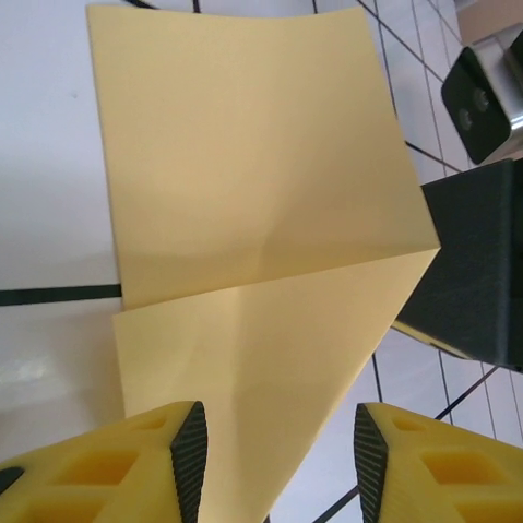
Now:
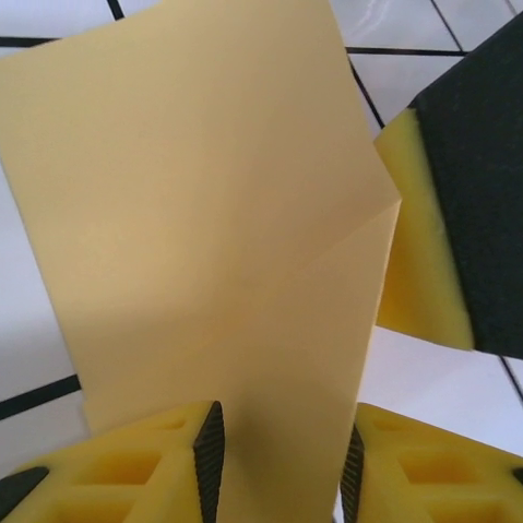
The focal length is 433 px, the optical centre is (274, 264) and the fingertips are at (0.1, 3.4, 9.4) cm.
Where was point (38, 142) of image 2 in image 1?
[128, 87]
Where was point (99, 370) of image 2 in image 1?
[136, 286]
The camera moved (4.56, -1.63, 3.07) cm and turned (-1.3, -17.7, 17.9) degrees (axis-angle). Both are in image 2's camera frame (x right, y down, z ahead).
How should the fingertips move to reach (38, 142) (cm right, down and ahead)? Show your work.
Match in image 1: (128, 87)
Lens distortion: small
Without the rotation = (128, 87) rotated by (1.3, 17.7, -17.9) degrees = (219, 119)
Shift in x = 219 - 38 = 181 px
Pixels from centre = 219 - 274 = -55 px
Depth = (focal length * move right - pixels from centre * move ahead) / shift = (433 * 4.56 - (-55) * 3.07) / 181 = (1974.48 - (-168.85)) / 181 = 2143.33 / 181 = 11.8 cm
Right of the camera = (x - centre x) * depth / focal length = (38 - 274) * 11.8 / 433 = -6.4 cm
Down from the camera = (y - centre y) * depth / focal length = (142 - 264) * 11.8 / 433 = -3.3 cm
Offset = (right, down, depth) - fingertips = (-6.4, -3.3, 11.8) - (0.1, 3.4, 9.4) = (-6.5, -6.7, 2.4) cm
Between the fingers? no
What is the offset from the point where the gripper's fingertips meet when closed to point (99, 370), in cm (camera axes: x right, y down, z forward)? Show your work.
Match in image 1: (136, 286)
Lens distortion: small
Without the rotation = (136, 286) rotated by (1.3, 17.7, -17.9) degrees = (283, 295)
Shift in x = 283 - 99 = 184 px
Pixels from centre = 283 - 274 = 9 px
Depth = (focal length * move right - pixels from centre * move ahead) / shift = (433 * 4.56 - 9 * 3.07) / 184 = (1974.48 - 27.63) / 184 = 1946.85 / 184 = 10.6 cm
Right of the camera = (x - centre x) * depth / focal length = (99 - 274) * 10.6 / 433 = -4.3 cm
Down from the camera = (y - centre y) * depth / focal length = (370 - 264) * 10.6 / 433 = 2.6 cm
Offset = (right, down, depth) - fingertips = (-4.3, 2.6, 10.6) - (0.1, 3.4, 9.4) = (-4.4, -0.8, 1.2) cm
Between the fingers? maybe
